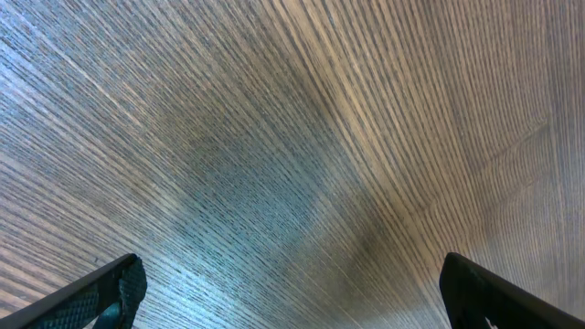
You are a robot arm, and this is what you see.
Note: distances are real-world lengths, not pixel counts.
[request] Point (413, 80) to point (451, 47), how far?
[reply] 20 mm.
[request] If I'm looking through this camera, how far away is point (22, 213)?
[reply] 97 mm.
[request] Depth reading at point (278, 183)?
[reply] 121 mm.
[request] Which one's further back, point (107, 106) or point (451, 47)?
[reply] Point (451, 47).
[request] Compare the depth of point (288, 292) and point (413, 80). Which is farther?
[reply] Point (288, 292).
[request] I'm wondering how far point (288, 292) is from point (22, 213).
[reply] 114 mm.
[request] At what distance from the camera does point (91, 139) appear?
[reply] 93 mm.
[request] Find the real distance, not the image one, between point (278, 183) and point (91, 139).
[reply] 66 mm.
